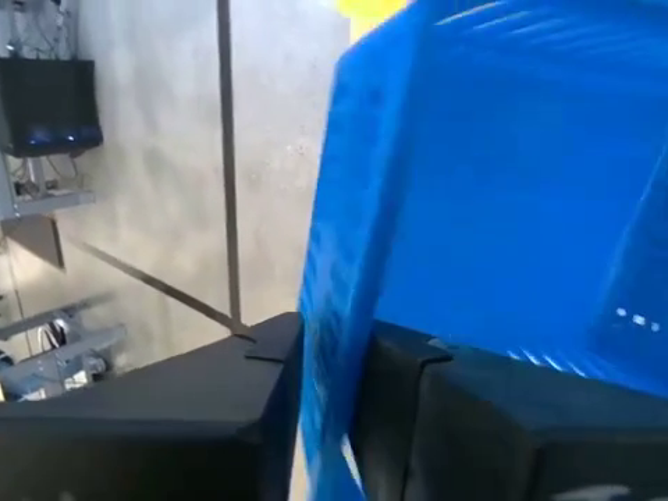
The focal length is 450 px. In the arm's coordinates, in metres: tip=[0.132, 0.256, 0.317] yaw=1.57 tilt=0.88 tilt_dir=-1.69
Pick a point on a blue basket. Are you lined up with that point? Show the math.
Blue basket: pixel (515, 228)
Spot straight below the gripper: (487, 268)
Offset right in the image ≈ 0.004 m
Offset up in the image ≈ 0.014 m
Image right, in the arm's axes = (cos(yaw), sin(yaw)) = (cos(1.57), sin(1.57)) = (0.001, 1.000)
Image up, in the arm's axes = (-sin(yaw), cos(yaw)) = (-1.000, 0.001)
Move = offset right × image right + offset up × image up = 0.004 × (0.001, 1.000) + 0.014 × (-1.000, 0.001) = (-0.014, 0.004) m
Target = tip + move = (0.132, 0.256) + (-0.014, 0.004) = (0.118, 0.260) m
Length of the move = √((-0.014)² + 0.004²) = 0.015 m
Lined up (within 0.02 m)? 0.015 < 0.02, so yes
